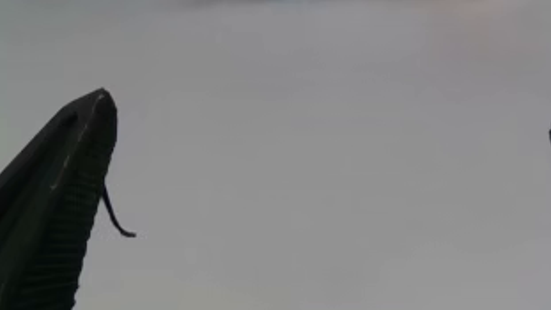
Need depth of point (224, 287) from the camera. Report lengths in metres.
Roughly 0.268 m.
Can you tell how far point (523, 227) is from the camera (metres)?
I'd say 0.287 m.
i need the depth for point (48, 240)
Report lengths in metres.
That's 0.081 m.
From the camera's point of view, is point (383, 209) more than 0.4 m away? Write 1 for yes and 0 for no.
0
